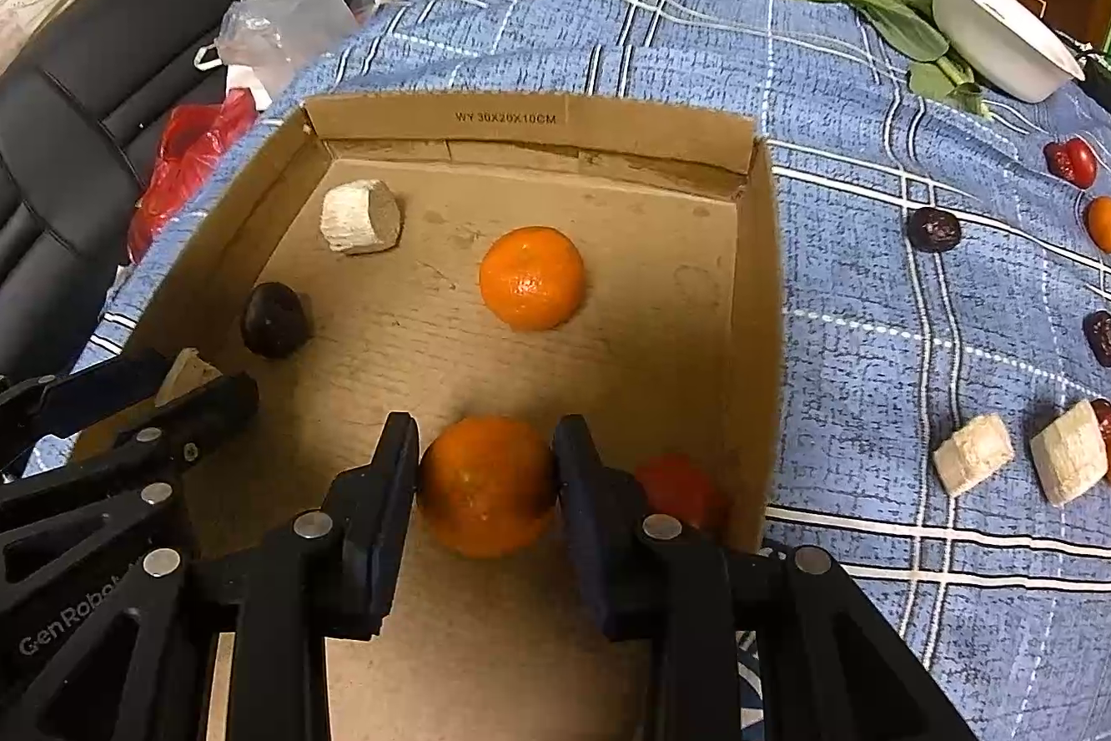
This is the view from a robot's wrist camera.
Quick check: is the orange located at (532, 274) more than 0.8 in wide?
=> Yep.
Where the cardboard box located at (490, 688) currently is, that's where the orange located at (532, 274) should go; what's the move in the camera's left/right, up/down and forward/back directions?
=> Left by 0.5 in, down by 4.5 in, back by 1.7 in.
